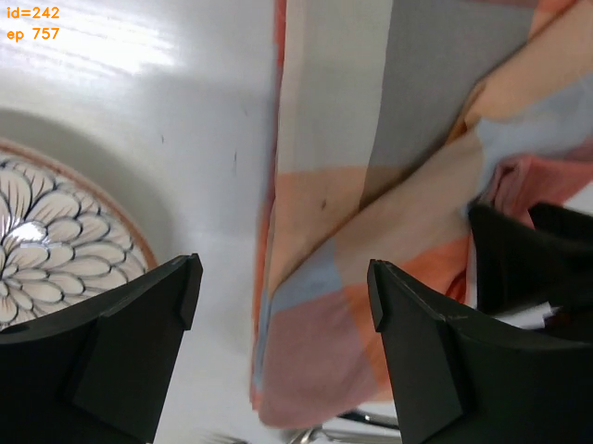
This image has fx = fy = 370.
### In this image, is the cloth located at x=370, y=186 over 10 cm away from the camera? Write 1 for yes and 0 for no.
1

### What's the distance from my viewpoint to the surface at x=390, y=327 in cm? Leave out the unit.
12.3

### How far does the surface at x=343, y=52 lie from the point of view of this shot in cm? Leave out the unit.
21.2

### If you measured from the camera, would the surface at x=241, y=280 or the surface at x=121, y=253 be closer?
surface at x=121, y=253

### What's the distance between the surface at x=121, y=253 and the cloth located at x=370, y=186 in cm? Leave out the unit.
17.0

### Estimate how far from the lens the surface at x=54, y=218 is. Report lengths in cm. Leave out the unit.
21.3

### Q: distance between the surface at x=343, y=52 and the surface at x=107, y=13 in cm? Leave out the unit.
12.7

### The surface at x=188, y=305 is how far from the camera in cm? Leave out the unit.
14.2

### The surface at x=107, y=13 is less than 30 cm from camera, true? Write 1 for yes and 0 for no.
1

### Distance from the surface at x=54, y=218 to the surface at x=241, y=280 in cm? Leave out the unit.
12.6

